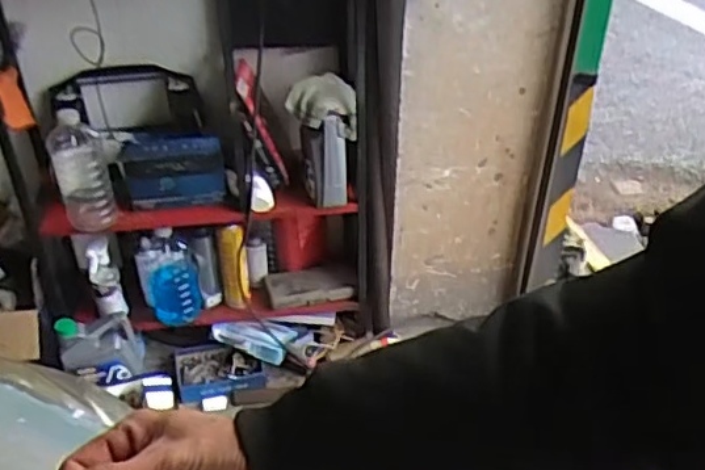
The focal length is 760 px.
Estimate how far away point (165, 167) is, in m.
1.558
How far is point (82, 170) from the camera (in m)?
1.476
